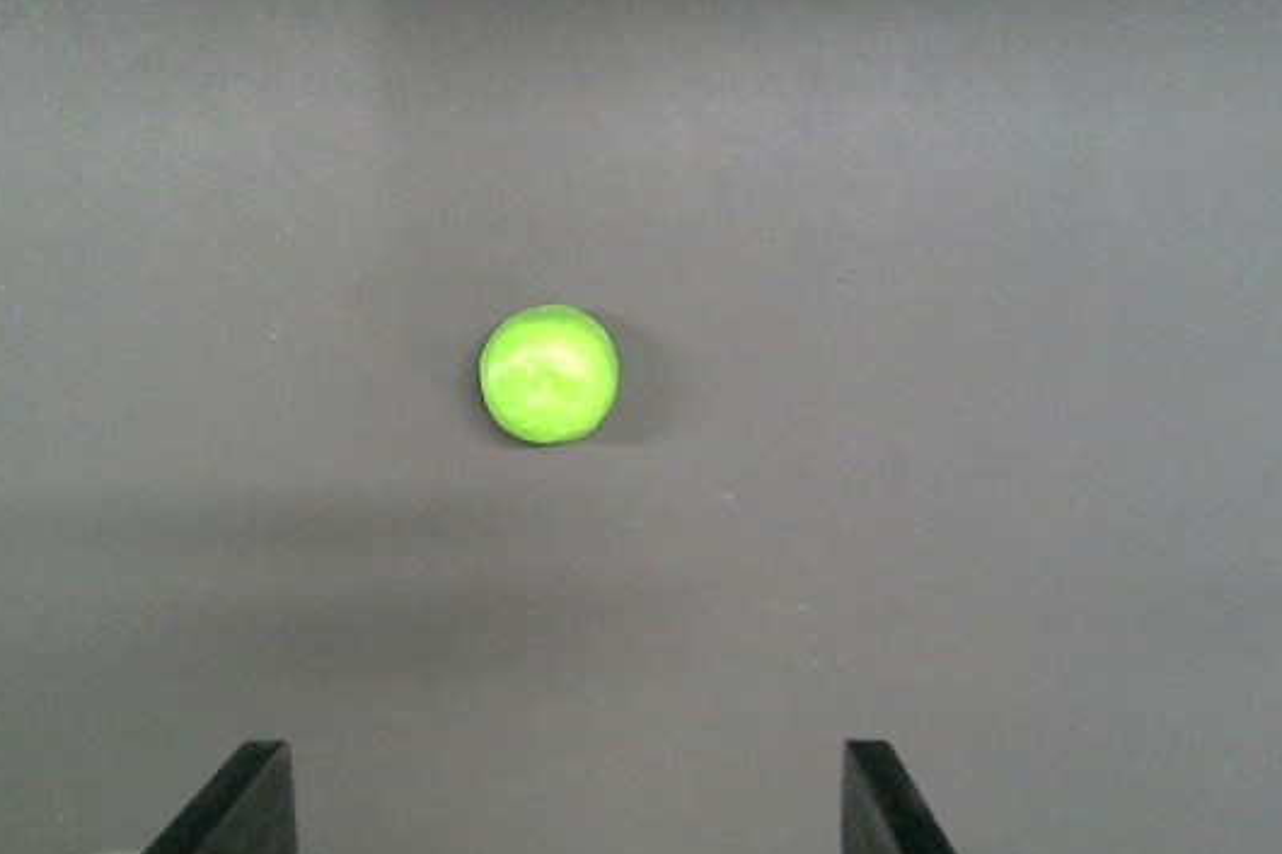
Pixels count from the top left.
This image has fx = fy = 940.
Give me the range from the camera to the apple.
49.6 cm.
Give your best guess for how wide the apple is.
7.8 cm.
